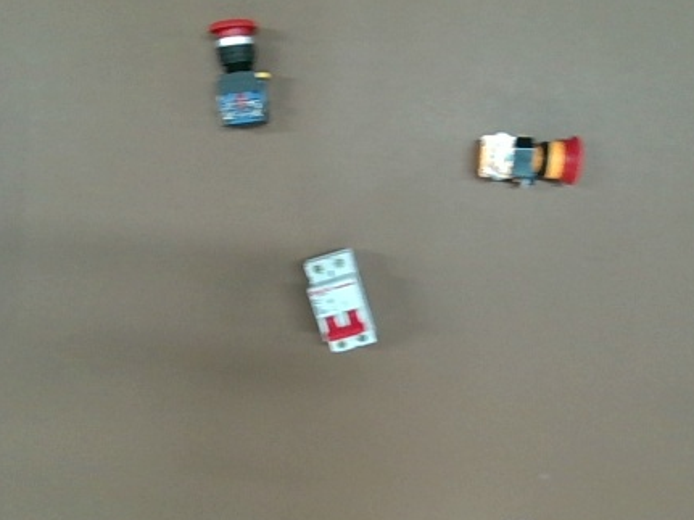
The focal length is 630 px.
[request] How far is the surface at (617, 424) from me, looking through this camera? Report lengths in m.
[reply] About 0.540 m.
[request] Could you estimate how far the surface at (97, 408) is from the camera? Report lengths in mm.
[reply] About 567 mm.
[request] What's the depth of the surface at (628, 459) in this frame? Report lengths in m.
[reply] About 0.544 m.
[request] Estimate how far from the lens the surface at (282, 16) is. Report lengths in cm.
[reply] About 51.2 cm.
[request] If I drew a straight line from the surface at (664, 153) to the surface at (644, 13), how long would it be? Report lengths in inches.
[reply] About 4.3 in.
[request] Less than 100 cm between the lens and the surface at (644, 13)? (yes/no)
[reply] Yes.
